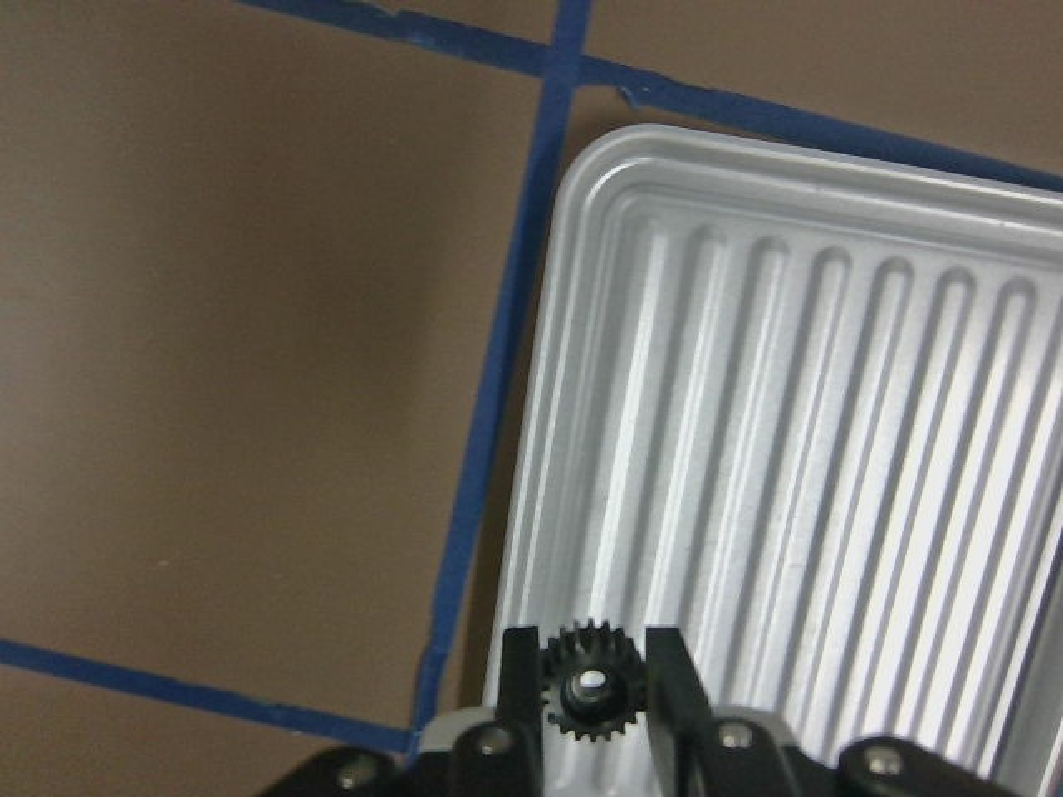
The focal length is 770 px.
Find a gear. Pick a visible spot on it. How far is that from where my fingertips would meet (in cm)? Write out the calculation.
Where the fingertips would meet: pixel (591, 676), depth: about 16.0 cm
Gear: pixel (592, 663), depth: about 14.8 cm
Ahead = object depth - fingertip depth = 14.8 - 16.0 = -1.2 cm
Right of the fingertips: about -0.1 cm
Down from the fingertips: about -0.7 cm
Straight-line distance = sqrt(ahead^2 + right^2 + down^2) = sqrt((-1.2)^2 + (-0.1)^2 + (-0.7)^2) = 1.4 cm
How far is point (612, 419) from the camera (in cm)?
25.6
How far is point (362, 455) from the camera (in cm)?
26.2
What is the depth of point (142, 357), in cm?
25.7
